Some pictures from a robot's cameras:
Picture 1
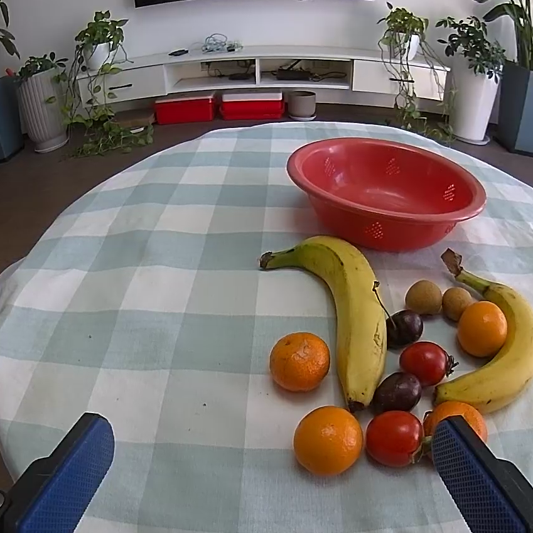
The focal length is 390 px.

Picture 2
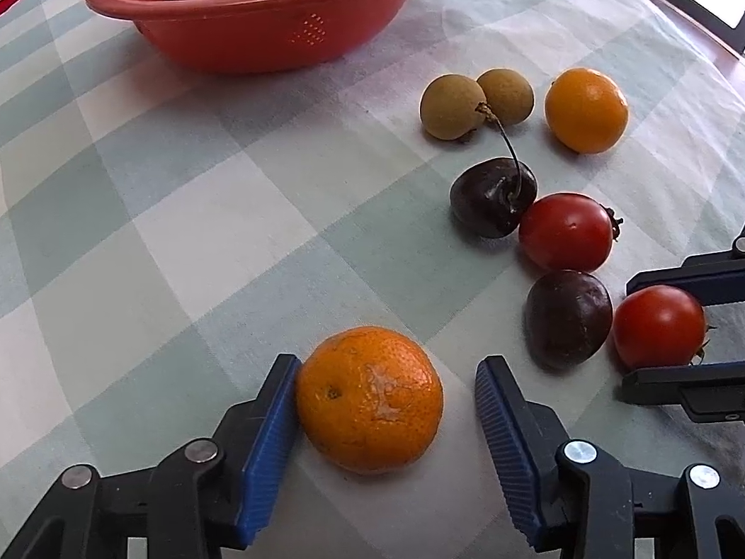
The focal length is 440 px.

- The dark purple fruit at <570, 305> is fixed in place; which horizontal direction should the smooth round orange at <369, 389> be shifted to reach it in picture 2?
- Right.
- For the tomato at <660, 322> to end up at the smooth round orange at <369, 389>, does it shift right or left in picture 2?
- Left.
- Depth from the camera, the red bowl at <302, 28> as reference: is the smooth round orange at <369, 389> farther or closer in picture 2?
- Closer.
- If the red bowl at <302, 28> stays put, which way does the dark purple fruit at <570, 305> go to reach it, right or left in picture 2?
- Left.
